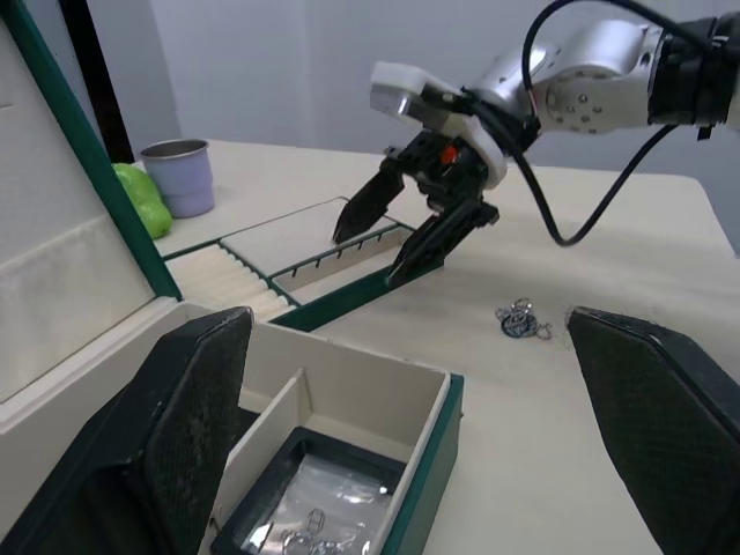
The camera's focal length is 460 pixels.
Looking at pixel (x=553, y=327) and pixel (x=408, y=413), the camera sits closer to pixel (x=408, y=413).
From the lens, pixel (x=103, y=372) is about 222 mm away.
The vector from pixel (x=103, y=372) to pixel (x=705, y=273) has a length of 433 mm.
